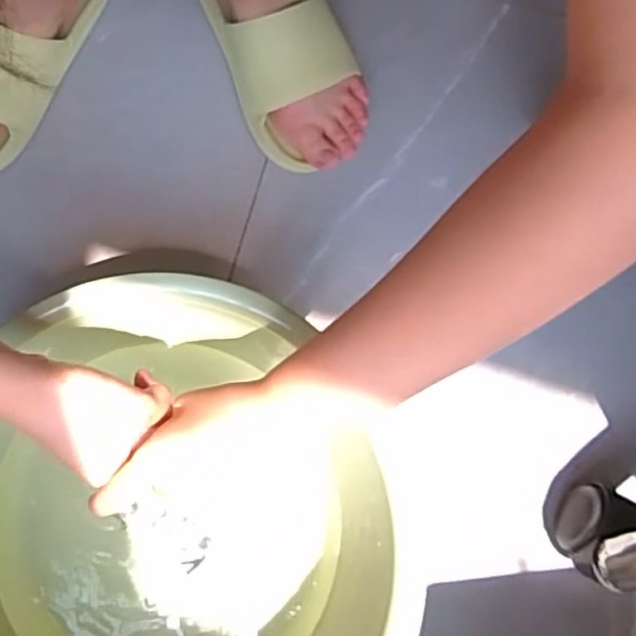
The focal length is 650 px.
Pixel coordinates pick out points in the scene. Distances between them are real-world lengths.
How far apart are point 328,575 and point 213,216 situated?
0.29 metres

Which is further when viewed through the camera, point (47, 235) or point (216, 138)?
point (216, 138)

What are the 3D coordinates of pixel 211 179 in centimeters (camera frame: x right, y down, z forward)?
(-9.6, -12.4, 56.1)

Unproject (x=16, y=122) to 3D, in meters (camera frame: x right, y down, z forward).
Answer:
(-0.253, -0.166, 0.497)

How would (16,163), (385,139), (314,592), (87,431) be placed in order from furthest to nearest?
(385,139) → (16,163) → (314,592) → (87,431)

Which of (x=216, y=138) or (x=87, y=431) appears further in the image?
(x=216, y=138)

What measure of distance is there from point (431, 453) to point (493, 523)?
2.66 inches

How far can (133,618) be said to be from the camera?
1.461 feet

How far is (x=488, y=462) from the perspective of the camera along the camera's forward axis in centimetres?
55.6

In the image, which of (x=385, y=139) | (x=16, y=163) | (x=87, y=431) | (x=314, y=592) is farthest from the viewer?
(x=385, y=139)

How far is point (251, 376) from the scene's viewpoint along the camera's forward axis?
0.48 m

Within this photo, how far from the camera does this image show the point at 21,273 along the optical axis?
496 mm

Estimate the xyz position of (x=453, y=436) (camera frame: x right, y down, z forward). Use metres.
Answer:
(0.100, 0.092, 0.555)

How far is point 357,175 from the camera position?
58.0 cm

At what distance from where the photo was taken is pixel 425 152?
1.943ft

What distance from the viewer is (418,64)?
2.000 feet

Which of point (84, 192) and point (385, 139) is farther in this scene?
point (385, 139)

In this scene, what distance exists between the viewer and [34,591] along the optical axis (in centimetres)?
44.5

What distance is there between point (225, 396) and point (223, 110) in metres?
0.32

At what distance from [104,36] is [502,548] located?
0.55 m

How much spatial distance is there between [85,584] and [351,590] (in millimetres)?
181

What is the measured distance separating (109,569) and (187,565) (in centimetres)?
5.8

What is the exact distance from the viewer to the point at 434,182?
58.8 cm
